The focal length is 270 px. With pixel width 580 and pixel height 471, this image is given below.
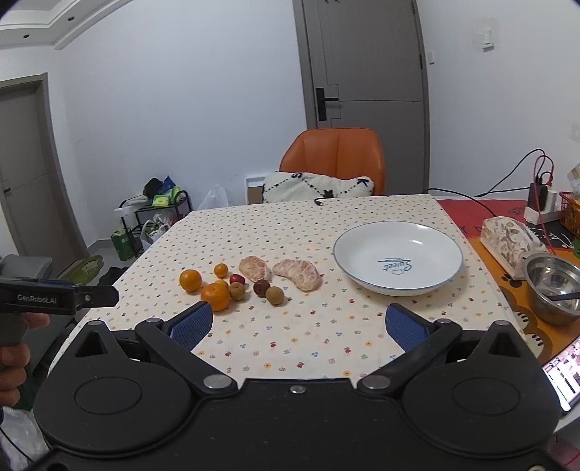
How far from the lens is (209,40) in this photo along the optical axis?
4.866ft

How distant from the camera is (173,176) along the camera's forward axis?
1985mm

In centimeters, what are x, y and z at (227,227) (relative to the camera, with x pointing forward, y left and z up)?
(63.6, 16.7, 2.8)

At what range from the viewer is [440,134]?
1.478m

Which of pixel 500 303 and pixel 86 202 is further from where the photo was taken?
pixel 86 202

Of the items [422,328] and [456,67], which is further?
[456,67]

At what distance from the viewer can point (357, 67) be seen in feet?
4.974

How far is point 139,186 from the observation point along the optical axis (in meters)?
2.040

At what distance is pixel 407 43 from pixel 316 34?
630mm

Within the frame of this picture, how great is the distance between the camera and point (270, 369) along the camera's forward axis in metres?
0.272

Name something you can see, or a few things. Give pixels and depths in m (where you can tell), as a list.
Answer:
- steel bowl (553, 286)
- patterned pouch (511, 244): 0.340 m
- empty white plate (398, 258): 0.427 m

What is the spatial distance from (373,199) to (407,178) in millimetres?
1335

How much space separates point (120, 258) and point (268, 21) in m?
2.274

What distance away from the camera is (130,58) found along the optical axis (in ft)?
4.987

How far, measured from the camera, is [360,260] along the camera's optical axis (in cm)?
43.5

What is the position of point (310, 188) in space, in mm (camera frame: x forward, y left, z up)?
(1057, -52, 199)

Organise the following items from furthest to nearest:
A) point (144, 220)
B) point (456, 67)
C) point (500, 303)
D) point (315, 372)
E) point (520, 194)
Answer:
point (144, 220)
point (456, 67)
point (520, 194)
point (500, 303)
point (315, 372)

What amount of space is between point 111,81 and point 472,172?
107.21 inches
